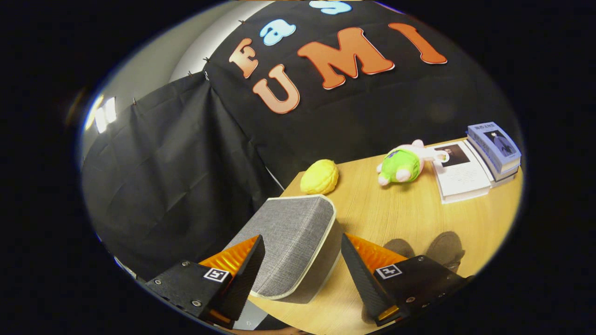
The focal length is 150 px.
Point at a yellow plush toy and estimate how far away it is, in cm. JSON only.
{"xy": [320, 177], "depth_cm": 56.3}
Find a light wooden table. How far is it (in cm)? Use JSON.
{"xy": [409, 218], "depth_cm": 29.2}
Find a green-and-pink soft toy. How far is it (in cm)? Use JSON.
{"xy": [404, 164], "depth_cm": 32.4}
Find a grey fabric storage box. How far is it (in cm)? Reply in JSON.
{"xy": [291, 242], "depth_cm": 22.0}
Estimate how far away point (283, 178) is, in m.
1.174
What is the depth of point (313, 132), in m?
0.804
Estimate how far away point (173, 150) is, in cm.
72.3
